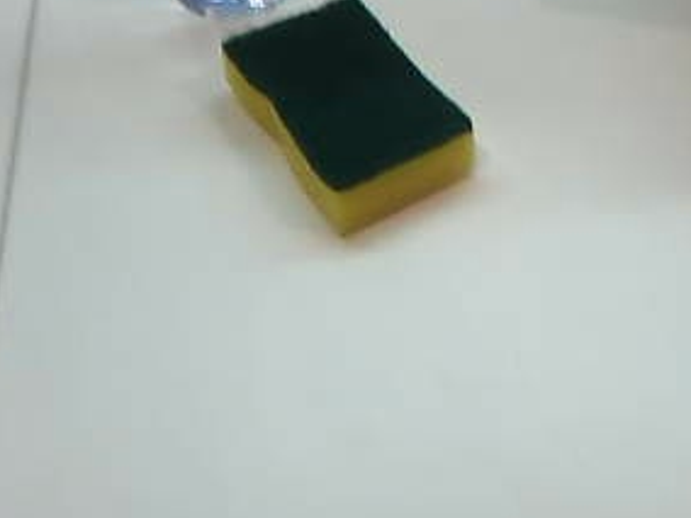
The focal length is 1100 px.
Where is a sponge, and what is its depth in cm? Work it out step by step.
Position in the image: (371, 134)
Edges: (286, 151), (409, 61)
Size in pixels = sqrt((409 - 286)^2 + (151 - 61)^2) = 152 px
Actual size: about 7.0 cm
Distance from the camera = focal length * actual size / size in pixels = 1100 * 7.0 / 152 = 50.7 cm
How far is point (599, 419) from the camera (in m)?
0.414
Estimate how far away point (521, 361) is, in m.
0.429
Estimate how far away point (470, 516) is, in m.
0.388
